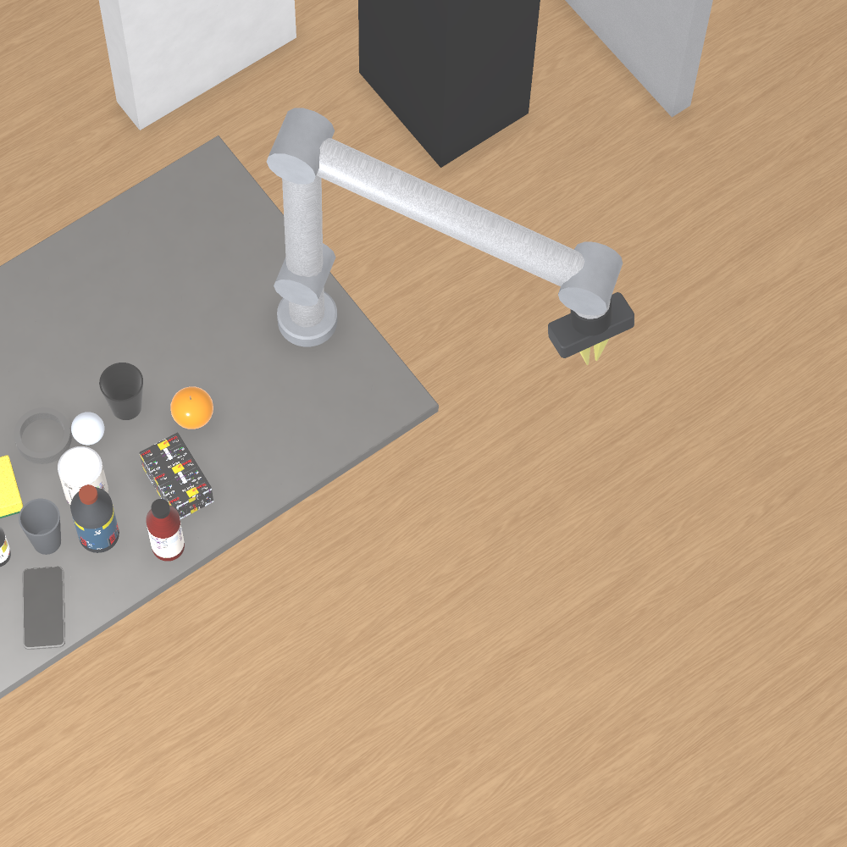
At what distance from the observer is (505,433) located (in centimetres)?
510.3

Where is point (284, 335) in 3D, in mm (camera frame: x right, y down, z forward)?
(-245, -154, 4212)

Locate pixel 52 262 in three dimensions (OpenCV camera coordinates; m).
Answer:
(-0.662, -0.288, 4.279)

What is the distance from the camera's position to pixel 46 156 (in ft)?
17.648

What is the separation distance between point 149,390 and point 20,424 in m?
0.230

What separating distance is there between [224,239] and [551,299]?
113.6 centimetres

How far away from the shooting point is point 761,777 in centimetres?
478.6

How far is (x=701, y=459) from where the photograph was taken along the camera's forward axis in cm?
508.4

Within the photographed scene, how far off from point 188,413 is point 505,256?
66.9 centimetres

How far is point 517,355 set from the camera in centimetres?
518.4

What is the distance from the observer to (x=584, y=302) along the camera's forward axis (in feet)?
12.416

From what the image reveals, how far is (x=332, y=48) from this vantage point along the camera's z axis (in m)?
5.517

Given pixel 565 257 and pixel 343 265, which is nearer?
pixel 565 257

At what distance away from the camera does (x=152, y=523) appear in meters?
3.923

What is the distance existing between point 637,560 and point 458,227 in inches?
56.45

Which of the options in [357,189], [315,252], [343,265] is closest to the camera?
[357,189]

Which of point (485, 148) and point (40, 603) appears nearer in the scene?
point (40, 603)
